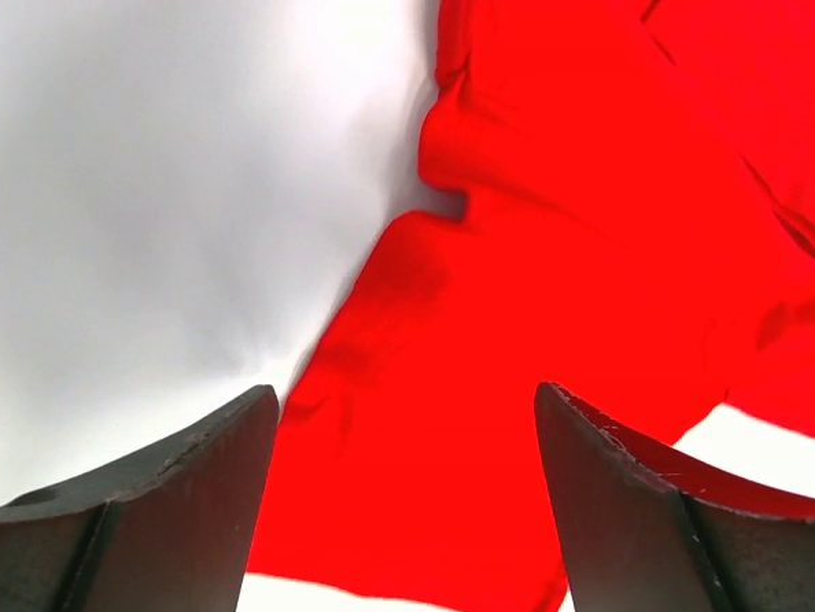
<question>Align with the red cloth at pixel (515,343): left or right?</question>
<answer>right</answer>
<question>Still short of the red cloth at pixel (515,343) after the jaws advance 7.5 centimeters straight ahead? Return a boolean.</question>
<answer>False</answer>
